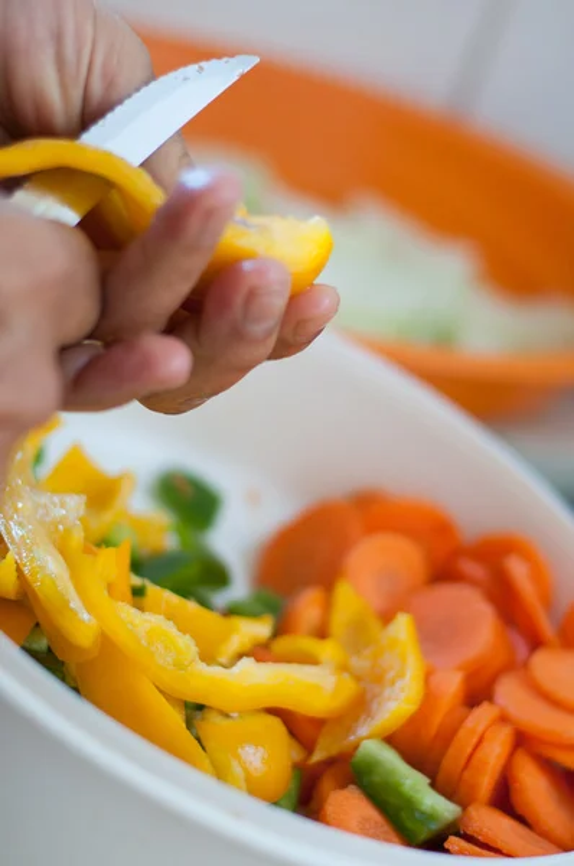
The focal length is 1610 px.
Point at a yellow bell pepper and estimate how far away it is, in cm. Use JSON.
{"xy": [201, 676], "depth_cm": 44.7}
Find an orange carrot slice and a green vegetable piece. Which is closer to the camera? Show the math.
Orange carrot slice: at (413, 526), depth ≈ 61.5 cm
Green vegetable piece: at (403, 793), depth ≈ 46.9 cm
Compare the depths: 46.9 < 61.5
Closer: green vegetable piece
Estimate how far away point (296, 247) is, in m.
0.414
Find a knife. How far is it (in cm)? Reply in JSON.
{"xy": [133, 133], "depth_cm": 41.2}
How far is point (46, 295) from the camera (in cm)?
36.2
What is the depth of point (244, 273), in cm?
38.9
